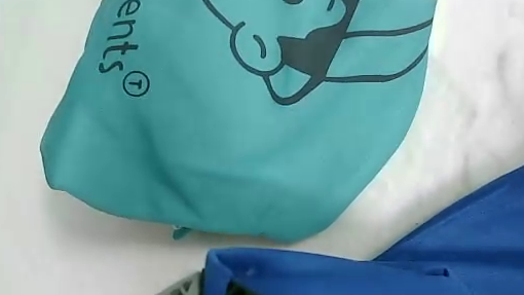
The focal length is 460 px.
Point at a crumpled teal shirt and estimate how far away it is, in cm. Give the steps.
Pixel: (234, 106)
Opposite edges: (88, 35), (394, 152)
Size in the image = √((394 − 88)² + (152 − 35)²) = 328 px
Physical size ≈ 16.0 cm
Depth = focal length × physical size ÷ size in the image = 460 × 16.0 ÷ 328 = 22.4 cm
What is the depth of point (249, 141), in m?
0.212
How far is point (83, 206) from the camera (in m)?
0.295
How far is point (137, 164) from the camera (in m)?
0.216
